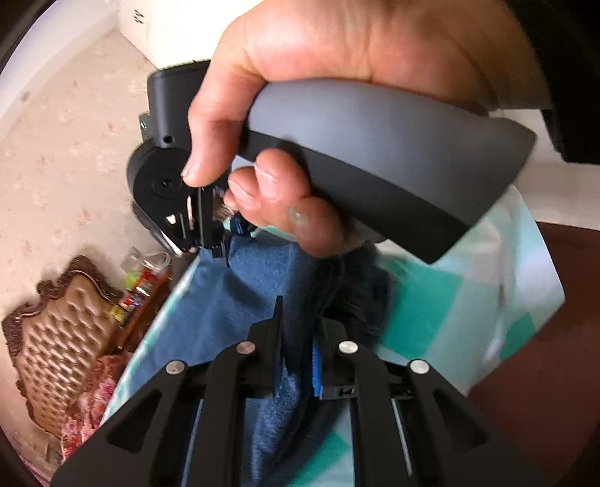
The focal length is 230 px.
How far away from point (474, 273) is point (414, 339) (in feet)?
0.143

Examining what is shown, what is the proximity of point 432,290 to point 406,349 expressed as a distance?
3.2 centimetres

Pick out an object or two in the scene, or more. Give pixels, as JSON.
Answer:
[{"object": "pants", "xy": [259, 277]}]

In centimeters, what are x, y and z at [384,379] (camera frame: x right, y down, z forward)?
(2.7, 4.2, 6.0)

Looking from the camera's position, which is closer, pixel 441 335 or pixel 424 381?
pixel 424 381

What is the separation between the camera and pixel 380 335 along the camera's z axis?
10.5 cm

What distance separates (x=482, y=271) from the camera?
0.280ft

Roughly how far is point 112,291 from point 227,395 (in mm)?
1660

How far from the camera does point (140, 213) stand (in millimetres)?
1105

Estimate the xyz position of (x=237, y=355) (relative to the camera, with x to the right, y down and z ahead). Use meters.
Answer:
(-0.022, 0.038, 0.073)

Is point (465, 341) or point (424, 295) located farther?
point (424, 295)

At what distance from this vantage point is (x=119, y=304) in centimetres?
111.9

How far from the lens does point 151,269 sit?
1.153m

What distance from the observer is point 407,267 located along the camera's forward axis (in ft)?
0.388

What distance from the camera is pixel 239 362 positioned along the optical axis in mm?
70

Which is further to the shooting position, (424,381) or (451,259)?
(451,259)

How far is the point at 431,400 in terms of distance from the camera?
0.049 meters
